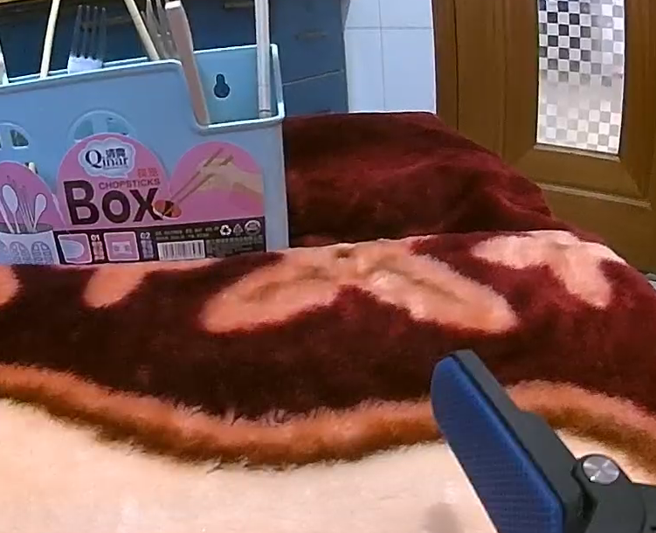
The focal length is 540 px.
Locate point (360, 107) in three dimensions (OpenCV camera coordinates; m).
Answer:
(0.112, -0.496, 1.640)

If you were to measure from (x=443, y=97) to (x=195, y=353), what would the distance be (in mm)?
1438

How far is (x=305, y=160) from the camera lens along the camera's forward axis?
0.440m

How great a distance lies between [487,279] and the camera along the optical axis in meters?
0.255

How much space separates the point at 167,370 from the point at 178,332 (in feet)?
0.087

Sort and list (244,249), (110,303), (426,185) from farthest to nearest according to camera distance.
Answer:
(426,185)
(244,249)
(110,303)

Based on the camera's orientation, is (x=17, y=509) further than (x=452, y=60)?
No

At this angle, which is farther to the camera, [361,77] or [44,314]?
[361,77]

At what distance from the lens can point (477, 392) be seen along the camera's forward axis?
0.345 ft

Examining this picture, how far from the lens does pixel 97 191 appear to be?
0.876 ft

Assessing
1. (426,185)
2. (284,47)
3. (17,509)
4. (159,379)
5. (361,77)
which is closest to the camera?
(17,509)

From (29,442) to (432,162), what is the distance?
333 millimetres

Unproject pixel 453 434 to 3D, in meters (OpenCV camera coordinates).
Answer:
(0.029, 0.037, 0.113)

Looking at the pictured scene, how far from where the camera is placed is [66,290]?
0.824 feet

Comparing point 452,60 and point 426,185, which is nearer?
point 426,185

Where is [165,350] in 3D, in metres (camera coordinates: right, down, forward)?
(-0.065, 0.035, 0.210)

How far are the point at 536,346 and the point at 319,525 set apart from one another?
116 millimetres

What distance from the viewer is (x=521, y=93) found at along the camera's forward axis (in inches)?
54.28

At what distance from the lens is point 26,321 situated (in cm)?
22.3

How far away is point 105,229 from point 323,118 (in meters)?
0.346

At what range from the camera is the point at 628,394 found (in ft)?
0.577

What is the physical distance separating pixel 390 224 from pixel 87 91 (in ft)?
0.672

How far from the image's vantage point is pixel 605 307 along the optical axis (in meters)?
0.228
